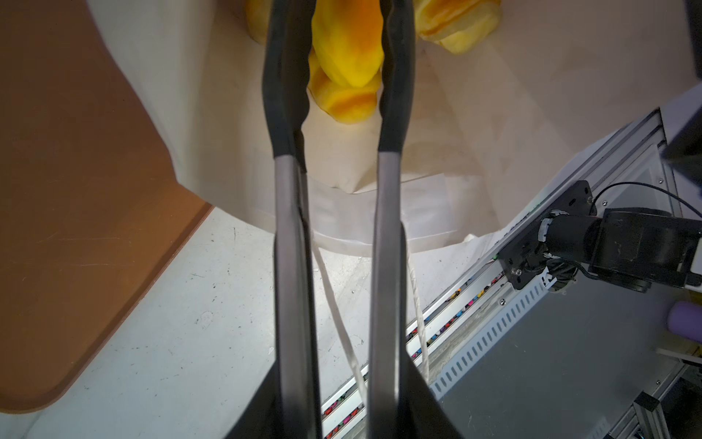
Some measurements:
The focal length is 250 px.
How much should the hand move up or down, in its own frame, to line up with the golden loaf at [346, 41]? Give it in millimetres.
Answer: up: 109 millimetres
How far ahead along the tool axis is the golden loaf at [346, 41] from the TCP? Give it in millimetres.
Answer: 119 millimetres
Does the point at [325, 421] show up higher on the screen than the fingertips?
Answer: no
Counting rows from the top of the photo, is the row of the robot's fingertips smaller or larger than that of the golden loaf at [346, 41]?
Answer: larger
